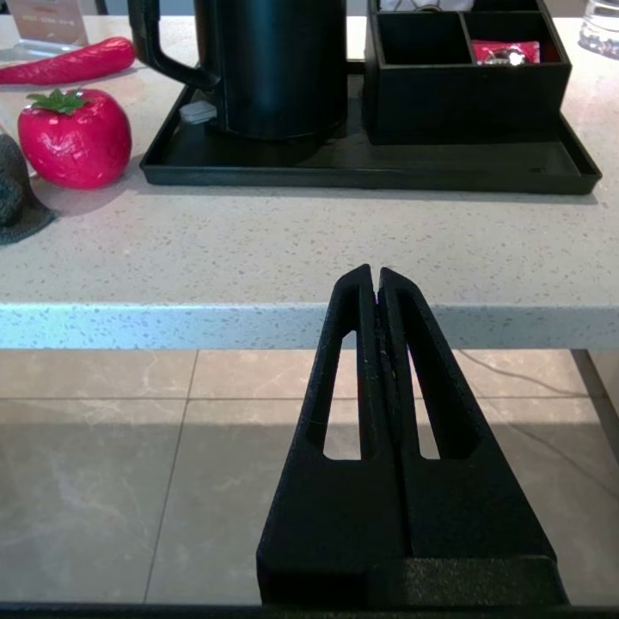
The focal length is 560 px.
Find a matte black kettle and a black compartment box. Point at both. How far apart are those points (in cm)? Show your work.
Matte black kettle: pixel (271, 41), depth: about 45.4 cm
Black compartment box: pixel (443, 100), depth: about 49.3 cm
Difference in the image plane: about 15.1 cm
Depth difference = 49.3 - 45.4 = 3.9 cm
Total distance = sqrt(difference in the image plane^2 + depth difference^2) = sqrt(15.1^2 + 3.9^2) = 15.6 cm
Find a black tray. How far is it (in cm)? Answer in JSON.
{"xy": [538, 164], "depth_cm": 47.8}
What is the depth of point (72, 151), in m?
0.40
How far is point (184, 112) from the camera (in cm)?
49.8
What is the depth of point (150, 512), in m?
1.24
